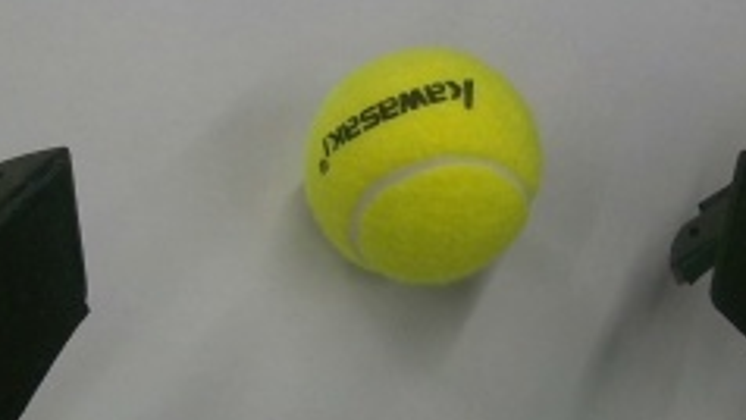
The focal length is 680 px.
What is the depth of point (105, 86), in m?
0.218
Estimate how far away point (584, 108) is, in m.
0.270
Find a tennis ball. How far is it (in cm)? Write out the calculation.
Position in the image: (424, 158)
Opposite edges: (381, 274), (463, 54)
Span in the image = √((463 − 381)² + (274 − 54)²) = 235 px
True span ≈ 6.2 cm
Distance = focal length × true span / span in the image = 680 × 6.2 / 235 = 17.9 cm
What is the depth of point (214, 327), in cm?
19.3
